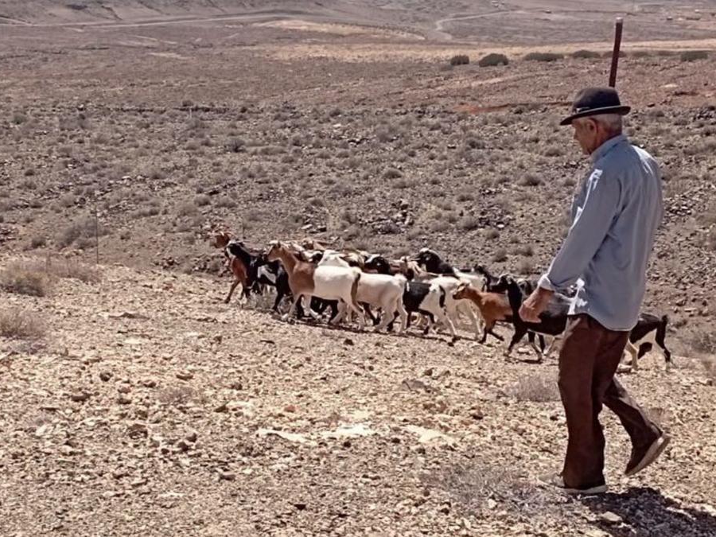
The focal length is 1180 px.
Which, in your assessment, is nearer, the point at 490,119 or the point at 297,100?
the point at 490,119

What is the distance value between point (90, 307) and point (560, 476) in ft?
25.1

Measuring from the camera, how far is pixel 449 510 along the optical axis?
6.23 m

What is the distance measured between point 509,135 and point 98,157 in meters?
10.9

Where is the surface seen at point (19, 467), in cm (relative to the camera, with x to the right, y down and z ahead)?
(-189, 111, 652)

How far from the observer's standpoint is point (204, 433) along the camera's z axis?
7262 mm

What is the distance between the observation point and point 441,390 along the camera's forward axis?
9.30 m

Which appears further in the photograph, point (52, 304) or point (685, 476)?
point (52, 304)

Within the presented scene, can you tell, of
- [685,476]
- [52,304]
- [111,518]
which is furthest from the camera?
[52,304]

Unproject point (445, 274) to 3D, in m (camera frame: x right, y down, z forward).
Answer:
(1.25, 0.09, 16.99)

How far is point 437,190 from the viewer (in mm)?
26009

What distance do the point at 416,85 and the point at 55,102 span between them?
1455 cm

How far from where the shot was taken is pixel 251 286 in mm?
16866

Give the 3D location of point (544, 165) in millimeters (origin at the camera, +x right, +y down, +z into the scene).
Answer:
(4312, -2392, 27342)

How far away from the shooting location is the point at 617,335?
6239 millimetres

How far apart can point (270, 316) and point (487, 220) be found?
9.55m

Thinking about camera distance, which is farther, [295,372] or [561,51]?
[561,51]

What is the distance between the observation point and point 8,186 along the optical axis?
91.3ft

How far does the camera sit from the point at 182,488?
6.34m

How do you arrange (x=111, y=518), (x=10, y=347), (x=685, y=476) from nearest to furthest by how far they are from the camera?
(x=111, y=518) → (x=685, y=476) → (x=10, y=347)

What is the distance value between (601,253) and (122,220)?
1972 centimetres

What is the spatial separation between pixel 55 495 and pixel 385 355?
19.1ft

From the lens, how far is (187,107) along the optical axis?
43.1 m
